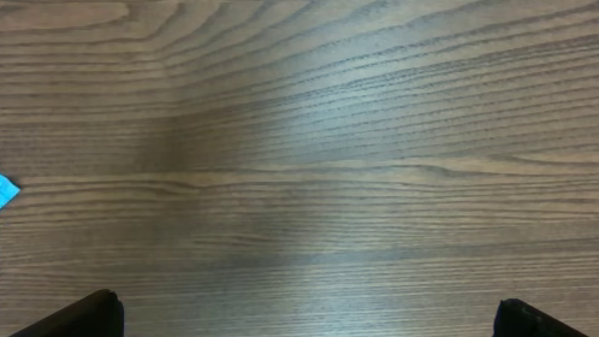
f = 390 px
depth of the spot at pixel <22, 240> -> 29.9cm
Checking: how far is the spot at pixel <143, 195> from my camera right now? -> 29.9cm
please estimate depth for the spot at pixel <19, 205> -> 29.6cm
